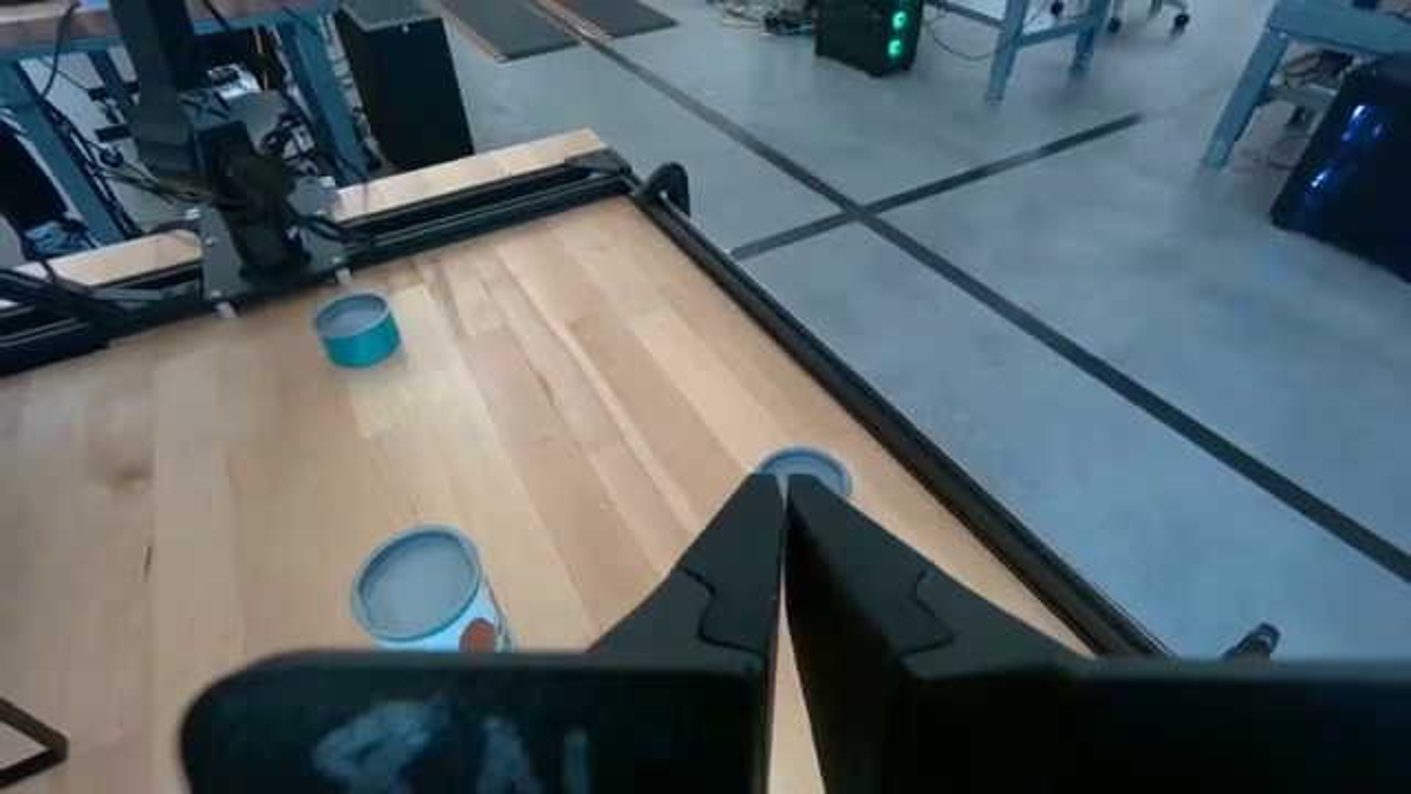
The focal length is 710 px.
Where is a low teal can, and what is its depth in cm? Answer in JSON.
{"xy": [356, 323], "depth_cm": 61.5}
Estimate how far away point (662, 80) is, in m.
3.500
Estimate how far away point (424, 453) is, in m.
0.533
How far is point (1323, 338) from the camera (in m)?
1.987
